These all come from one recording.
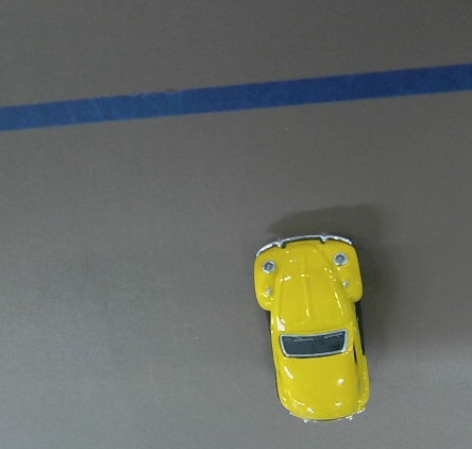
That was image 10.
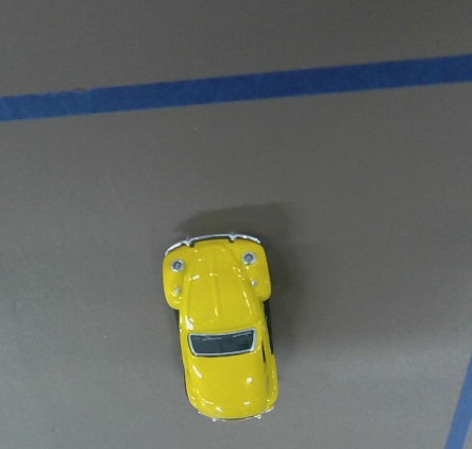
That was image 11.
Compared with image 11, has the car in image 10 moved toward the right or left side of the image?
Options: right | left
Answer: right
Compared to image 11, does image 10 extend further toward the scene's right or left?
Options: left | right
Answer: left
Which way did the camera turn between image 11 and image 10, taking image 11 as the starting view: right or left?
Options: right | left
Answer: left
